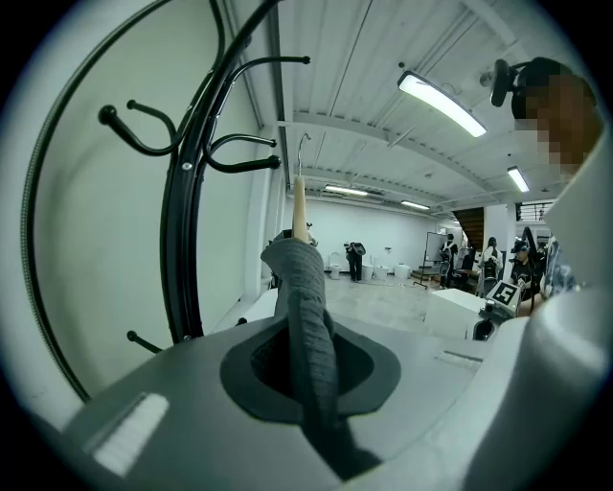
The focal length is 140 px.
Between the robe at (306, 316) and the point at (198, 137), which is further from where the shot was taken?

The point at (198, 137)

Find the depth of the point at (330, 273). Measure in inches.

Approximately 168.2 in

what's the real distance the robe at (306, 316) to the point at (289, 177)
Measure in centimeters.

Approximately 369.0 cm

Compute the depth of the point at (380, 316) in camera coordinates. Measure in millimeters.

Approximately 2123 mm

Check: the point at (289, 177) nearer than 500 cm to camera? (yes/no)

Yes

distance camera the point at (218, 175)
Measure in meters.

Approximately 0.819 m

